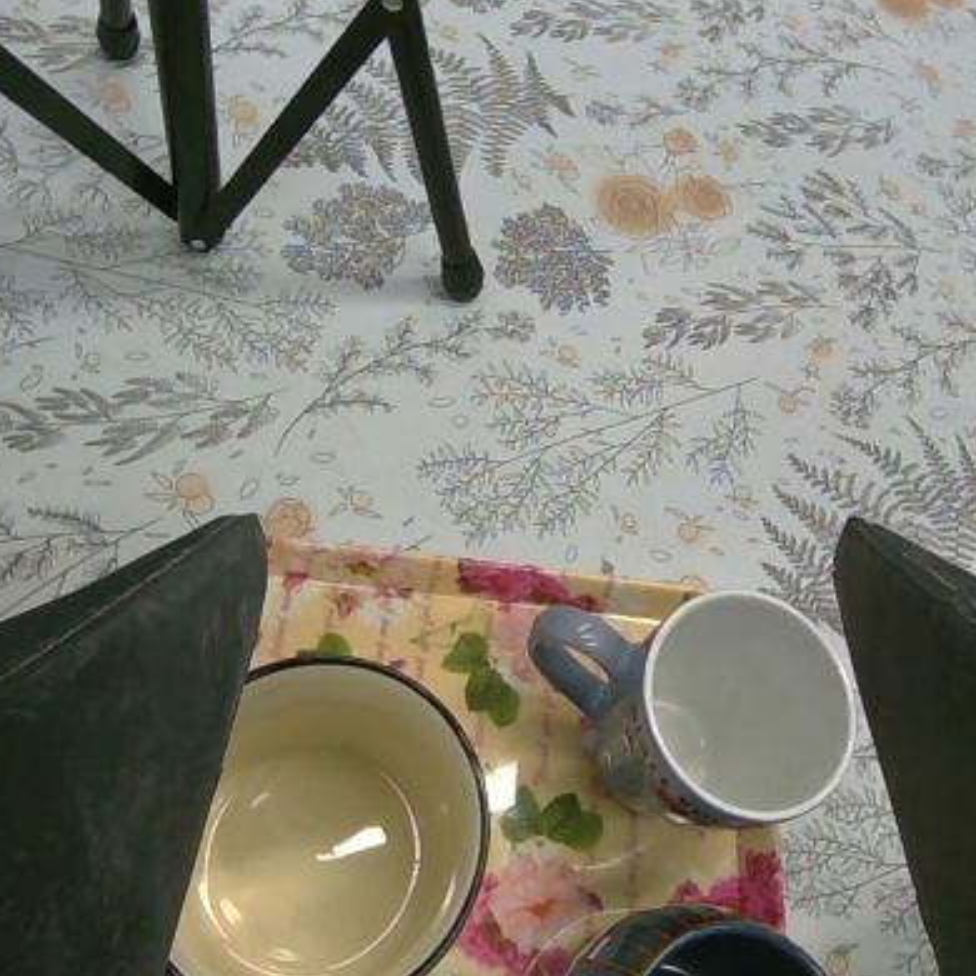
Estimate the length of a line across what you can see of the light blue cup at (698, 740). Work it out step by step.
Real span ≈ 6.3 cm
Opposite edges: (685, 605), (707, 824)
Span in pixels = √((707 − 685)² + (824 − 605)²) = 220 px
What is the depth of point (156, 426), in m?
0.380
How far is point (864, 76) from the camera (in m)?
0.594
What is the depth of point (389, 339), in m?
0.424
